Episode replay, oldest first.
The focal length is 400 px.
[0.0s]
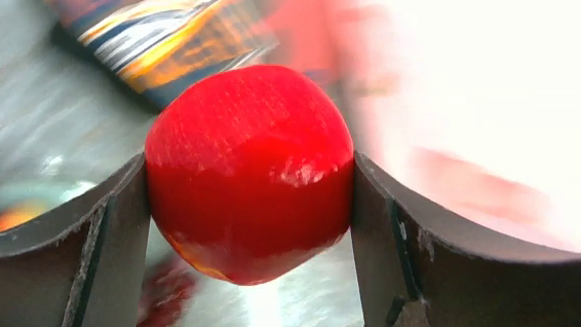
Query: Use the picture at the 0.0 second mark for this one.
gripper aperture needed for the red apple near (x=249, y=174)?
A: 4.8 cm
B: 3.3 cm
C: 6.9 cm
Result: C
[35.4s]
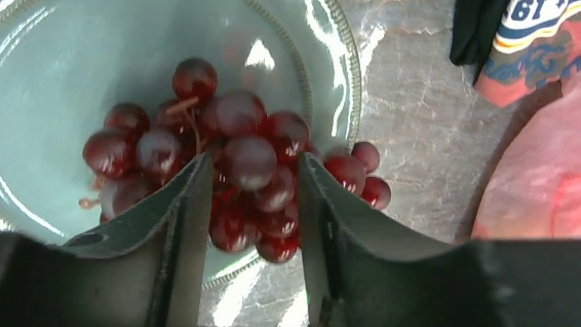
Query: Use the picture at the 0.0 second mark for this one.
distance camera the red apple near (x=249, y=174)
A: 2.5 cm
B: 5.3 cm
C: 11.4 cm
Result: C
